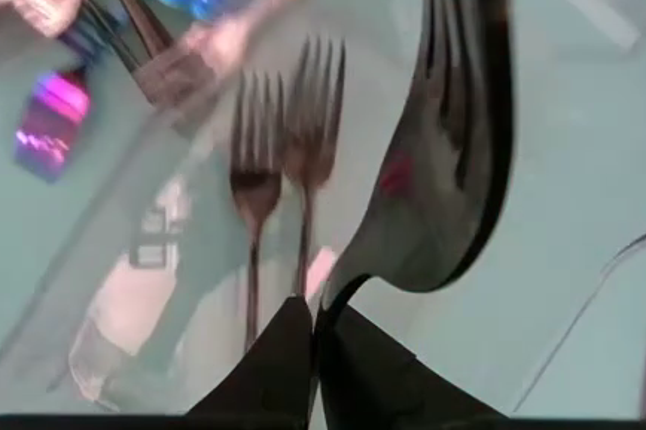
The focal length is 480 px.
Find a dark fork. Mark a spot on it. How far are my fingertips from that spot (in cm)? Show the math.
Where the fingertips would meet: pixel (309, 316), depth ~ 11.0 cm
Dark fork: pixel (314, 109), depth ~ 23.7 cm
Forward = object depth - fingertip depth = 23.7 - 11.0 = 12.7 cm
Right of the fingertips ~ 1.4 cm
Down from the fingertips ~ -8.0 cm
Straight-line distance = sqrt(forward**2 + right**2 + down**2) = sqrt(12.7**2 + 1.4**2 + (-8.0)**2) = 15.1 cm
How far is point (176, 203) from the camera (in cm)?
23.7
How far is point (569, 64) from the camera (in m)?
0.254
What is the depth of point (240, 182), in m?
0.235
